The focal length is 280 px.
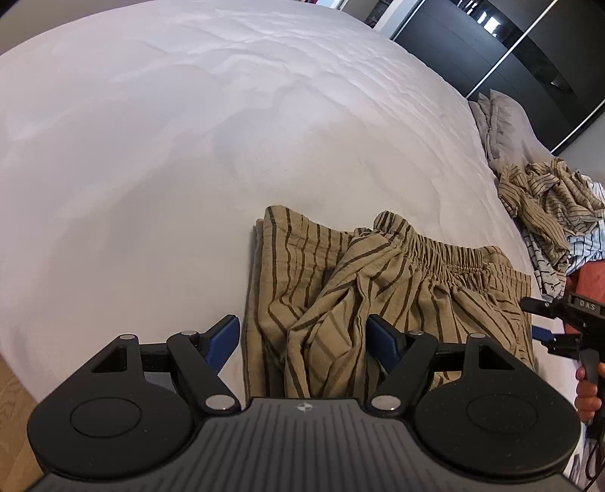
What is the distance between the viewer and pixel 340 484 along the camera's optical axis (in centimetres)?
3.8

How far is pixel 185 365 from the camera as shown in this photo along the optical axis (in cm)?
7.3

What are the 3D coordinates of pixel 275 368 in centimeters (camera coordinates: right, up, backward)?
(-1.7, -6.4, -15.0)

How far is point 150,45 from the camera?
0.864 feet

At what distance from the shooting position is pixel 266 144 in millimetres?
249

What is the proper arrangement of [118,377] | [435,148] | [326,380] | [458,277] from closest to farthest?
[118,377], [326,380], [458,277], [435,148]

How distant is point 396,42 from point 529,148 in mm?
1855

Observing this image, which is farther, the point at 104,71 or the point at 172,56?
the point at 172,56

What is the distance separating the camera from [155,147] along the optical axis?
19.5 centimetres

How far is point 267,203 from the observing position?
216 millimetres

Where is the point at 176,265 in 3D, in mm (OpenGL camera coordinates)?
(-80, -7, -162)

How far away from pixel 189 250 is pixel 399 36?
2570 millimetres

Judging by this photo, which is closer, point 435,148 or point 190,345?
point 190,345

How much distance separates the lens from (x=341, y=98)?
37.3 centimetres

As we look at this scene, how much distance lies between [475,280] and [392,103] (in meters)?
0.397

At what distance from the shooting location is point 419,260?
0.193 meters

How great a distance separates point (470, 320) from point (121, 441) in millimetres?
204

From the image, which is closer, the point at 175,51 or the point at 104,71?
the point at 104,71

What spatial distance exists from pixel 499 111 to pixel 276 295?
117.3cm

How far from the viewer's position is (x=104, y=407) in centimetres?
4.9

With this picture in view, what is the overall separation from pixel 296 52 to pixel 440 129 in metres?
0.349

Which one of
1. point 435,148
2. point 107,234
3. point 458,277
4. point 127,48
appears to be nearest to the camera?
point 107,234

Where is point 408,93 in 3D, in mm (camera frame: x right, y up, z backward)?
(248, 387, -572)
